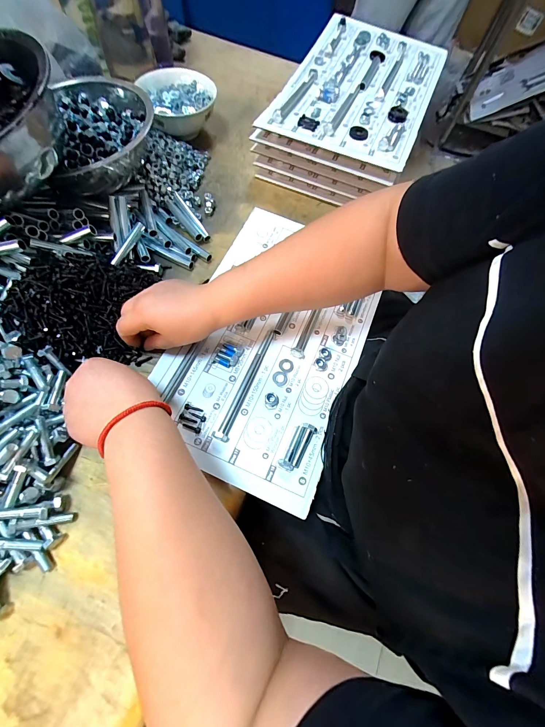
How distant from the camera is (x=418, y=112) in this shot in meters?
0.493

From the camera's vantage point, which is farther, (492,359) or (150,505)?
(150,505)

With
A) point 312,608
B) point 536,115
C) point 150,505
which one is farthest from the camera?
point 536,115

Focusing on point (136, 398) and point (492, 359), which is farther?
point (136, 398)

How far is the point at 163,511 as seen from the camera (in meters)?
0.203

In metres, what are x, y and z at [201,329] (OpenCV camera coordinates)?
(-0.079, -0.039, 0.326)

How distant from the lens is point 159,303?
1.004 feet

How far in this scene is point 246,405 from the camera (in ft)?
1.182

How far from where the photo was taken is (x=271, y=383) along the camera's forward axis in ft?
1.223

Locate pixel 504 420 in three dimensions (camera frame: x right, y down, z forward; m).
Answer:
(0.119, 0.029, 0.148)

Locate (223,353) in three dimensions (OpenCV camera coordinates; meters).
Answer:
(-0.064, -0.014, 0.378)

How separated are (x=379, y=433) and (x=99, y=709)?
0.339m

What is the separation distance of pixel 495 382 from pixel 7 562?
427 millimetres

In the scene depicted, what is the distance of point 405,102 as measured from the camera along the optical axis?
49.8 cm

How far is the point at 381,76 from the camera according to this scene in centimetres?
52.6

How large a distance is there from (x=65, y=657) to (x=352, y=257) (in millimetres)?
465

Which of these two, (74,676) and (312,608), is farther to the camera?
(312,608)

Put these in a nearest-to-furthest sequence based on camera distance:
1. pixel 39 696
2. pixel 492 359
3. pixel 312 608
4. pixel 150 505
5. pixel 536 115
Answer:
pixel 492 359
pixel 150 505
pixel 39 696
pixel 312 608
pixel 536 115

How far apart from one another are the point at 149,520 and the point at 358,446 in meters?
0.161

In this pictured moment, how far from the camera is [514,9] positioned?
4.481 feet

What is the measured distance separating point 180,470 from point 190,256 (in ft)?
1.060

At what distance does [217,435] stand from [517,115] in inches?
88.69

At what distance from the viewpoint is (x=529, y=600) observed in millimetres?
117
